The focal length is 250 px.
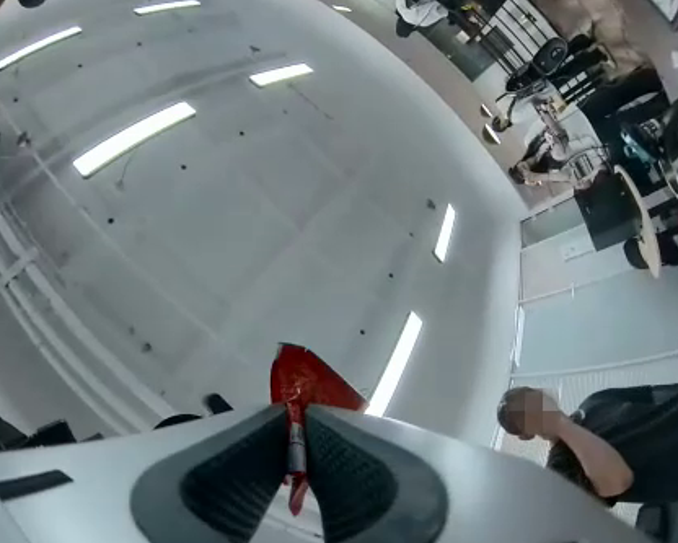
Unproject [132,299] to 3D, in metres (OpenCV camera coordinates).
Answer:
(-1.981, 0.248, 1.875)

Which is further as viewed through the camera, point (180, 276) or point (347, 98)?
point (347, 98)

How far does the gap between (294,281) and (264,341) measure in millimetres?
812

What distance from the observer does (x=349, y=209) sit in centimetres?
379.1

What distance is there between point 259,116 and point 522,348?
4757 millimetres

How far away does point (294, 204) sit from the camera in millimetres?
3265

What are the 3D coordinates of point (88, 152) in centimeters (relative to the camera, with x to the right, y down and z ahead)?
(-188.5, -98.4, 123.1)

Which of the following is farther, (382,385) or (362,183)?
(362,183)

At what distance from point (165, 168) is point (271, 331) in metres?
2.334

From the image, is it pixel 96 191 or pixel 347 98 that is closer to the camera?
pixel 96 191

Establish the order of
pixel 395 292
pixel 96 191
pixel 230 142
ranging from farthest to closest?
pixel 395 292 > pixel 230 142 > pixel 96 191

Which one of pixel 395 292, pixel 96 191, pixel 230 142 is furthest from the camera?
pixel 395 292

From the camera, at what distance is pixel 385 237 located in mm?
4024

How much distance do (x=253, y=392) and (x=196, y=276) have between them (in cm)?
136.3

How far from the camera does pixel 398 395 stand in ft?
9.592

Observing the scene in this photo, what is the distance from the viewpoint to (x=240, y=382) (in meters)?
2.214

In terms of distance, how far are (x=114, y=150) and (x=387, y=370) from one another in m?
2.995

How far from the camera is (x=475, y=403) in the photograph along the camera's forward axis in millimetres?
2510

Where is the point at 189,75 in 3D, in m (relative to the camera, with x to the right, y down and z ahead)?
(-2.160, -3.094, 2.825)

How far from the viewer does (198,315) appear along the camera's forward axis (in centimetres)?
220.3

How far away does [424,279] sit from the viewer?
408.0 centimetres

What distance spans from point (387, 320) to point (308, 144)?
2961 mm

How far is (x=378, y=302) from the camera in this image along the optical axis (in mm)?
3507
